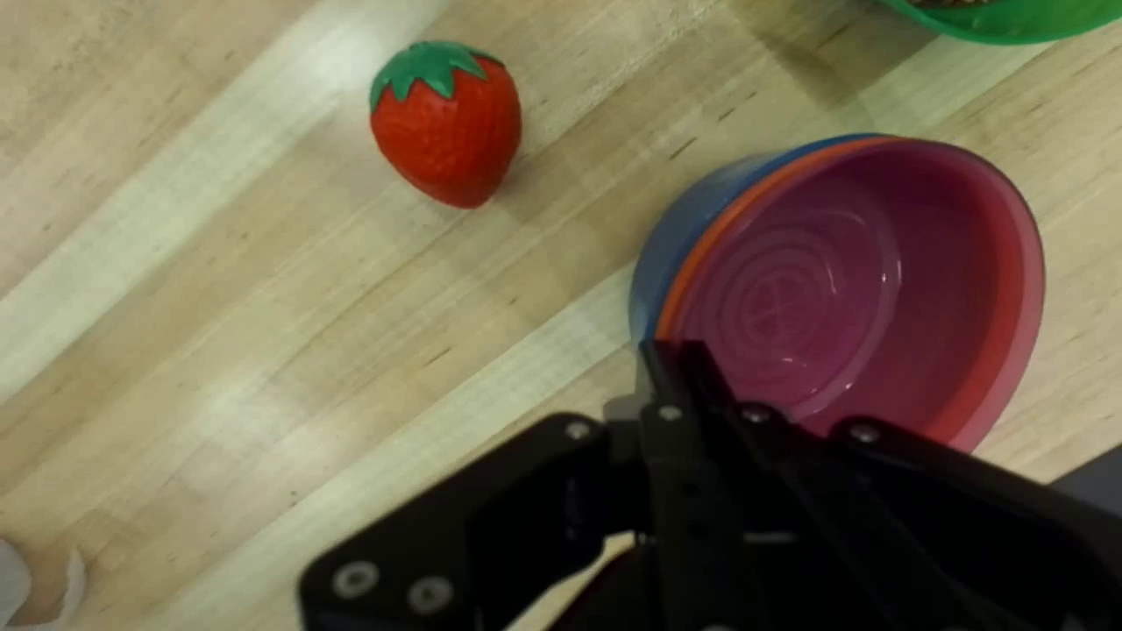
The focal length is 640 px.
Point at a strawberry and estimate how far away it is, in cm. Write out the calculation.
Pixel: (445, 110)
Opposite edges: (373, 82), (514, 153)
Size in the image = sqrt((514 - 373)^2 + (153 - 82)^2) = 158 px
Actual size: about 4.4 cm
Depth = focal length * actual size / size in the image = 640 * 4.4 / 158 = 17.8 cm
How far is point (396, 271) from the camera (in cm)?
23.8
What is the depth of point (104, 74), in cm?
20.8
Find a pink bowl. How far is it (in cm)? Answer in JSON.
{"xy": [859, 286], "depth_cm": 22.5}
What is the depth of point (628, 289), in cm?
24.6
